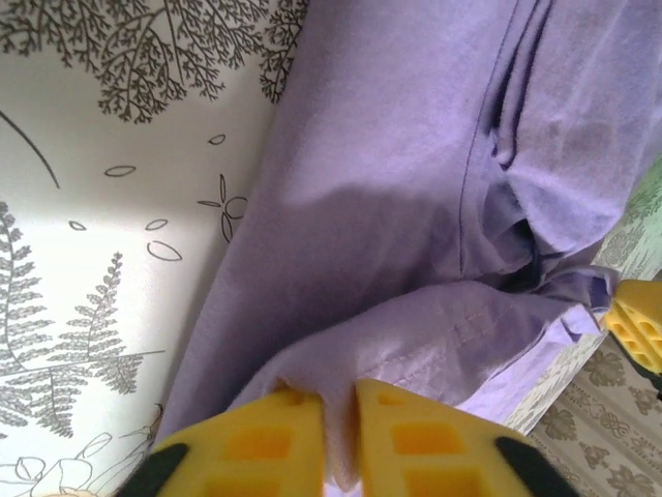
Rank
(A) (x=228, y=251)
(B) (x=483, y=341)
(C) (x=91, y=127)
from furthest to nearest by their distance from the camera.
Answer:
(B) (x=483, y=341) → (A) (x=228, y=251) → (C) (x=91, y=127)

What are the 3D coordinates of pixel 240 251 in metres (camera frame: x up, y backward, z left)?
(0.000, -0.105, 0.025)

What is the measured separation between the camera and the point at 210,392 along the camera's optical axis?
122mm

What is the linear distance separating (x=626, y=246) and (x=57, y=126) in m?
0.460

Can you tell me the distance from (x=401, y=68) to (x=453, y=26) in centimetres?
1.9

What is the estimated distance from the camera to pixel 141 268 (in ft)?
0.322

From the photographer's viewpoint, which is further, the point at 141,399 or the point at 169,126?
the point at 141,399

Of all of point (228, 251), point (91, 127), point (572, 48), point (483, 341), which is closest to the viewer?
point (91, 127)

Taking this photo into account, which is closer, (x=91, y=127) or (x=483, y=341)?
(x=91, y=127)

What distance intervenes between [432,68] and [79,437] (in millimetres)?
145

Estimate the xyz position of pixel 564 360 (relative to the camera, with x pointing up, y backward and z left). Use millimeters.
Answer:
(-150, -538, -309)

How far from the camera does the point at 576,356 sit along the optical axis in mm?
575

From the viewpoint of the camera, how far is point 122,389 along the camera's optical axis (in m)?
0.116

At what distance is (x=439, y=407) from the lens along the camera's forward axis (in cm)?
7.4

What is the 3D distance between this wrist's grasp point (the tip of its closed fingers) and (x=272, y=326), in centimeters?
3.4

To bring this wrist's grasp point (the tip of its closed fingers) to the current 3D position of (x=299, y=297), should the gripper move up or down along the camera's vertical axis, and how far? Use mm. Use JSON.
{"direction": "up", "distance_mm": 20}

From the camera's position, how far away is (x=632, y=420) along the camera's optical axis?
0.651 metres

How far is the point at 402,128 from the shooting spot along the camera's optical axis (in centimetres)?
11.5

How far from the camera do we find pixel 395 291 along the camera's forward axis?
14.8 centimetres

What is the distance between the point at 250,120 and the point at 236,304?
0.048 m

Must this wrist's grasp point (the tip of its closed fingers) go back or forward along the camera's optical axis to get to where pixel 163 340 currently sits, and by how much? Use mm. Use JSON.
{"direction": "forward", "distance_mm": 21}

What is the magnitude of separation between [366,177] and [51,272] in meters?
0.081

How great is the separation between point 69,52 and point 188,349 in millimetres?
80

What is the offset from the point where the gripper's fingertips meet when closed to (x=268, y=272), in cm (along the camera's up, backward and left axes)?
(2.8, -1.6, 2.0)

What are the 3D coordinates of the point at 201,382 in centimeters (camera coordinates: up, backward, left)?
(-4.0, -11.9, 4.0)

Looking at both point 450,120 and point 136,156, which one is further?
point 450,120

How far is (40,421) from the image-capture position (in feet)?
0.345
